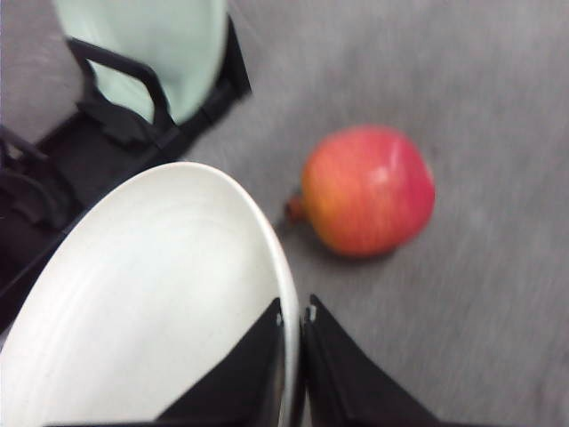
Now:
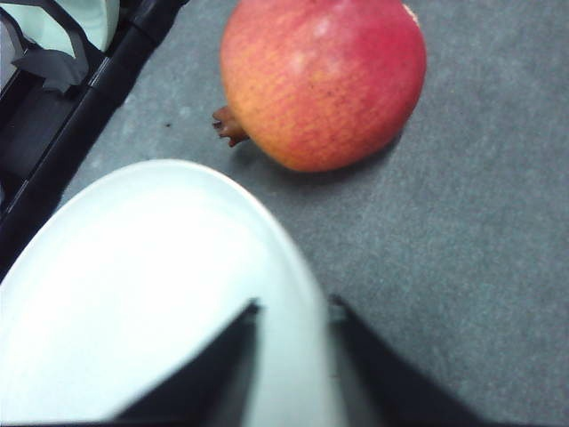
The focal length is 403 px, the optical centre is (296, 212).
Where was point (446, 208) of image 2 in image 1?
[432, 296]
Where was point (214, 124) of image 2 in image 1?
[285, 210]
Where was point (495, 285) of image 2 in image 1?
[460, 352]
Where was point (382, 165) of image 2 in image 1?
[390, 260]
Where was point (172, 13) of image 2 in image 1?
[227, 103]
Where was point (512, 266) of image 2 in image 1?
[471, 341]
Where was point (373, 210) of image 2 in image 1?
[382, 288]
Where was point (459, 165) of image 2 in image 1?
[441, 268]
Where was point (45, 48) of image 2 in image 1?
[112, 102]
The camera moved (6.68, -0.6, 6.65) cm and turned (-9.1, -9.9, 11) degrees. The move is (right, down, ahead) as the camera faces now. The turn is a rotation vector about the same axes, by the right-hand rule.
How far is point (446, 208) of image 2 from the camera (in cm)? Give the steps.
In image 1: (432, 296)
Lens distortion: small
Without the rotation = (432, 296) rotated by (9.1, 9.9, -11) degrees = (521, 199)
Disparity in x = 521 - 446 = 75 px
Pixels from centre = 521 - 296 = 225 px
Depth = (focal length · move right - pixels from centre · move ahead) / disparity = (403 · 6.68 - 225 · 6.65) / 75 = (2692.04 - 1496.25) / 75 = 1195.79 / 75 = 15.9 cm
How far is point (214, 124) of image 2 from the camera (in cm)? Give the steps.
In image 1: (285, 210)
Lens distortion: small
Without the rotation = (285, 210) rotated by (9.1, 9.9, -11) degrees = (349, 141)
Disparity in x = 349 - 214 = 135 px
Pixels from centre = 349 - 296 = 53 px
Depth = (focal length · move right - pixels from centre · move ahead) / disparity = (403 · 6.68 - 53 · 6.65) / 135 = (2692.04 - 352.45) / 135 = 2339.59 / 135 = 17.3 cm
